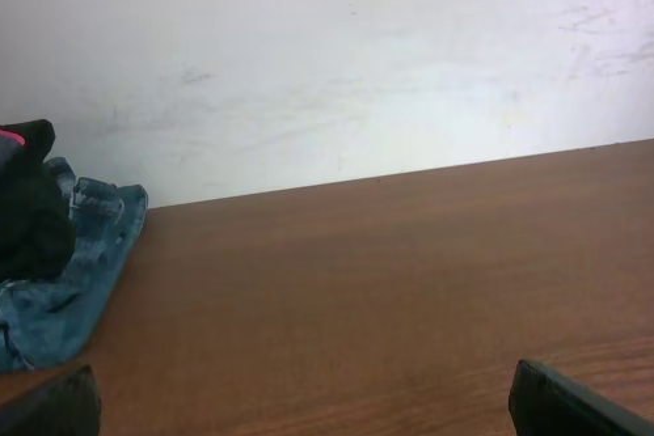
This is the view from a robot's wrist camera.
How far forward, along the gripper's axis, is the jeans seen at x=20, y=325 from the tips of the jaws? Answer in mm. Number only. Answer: 196
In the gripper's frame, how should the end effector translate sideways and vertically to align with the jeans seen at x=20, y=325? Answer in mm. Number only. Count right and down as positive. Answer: -227, 137
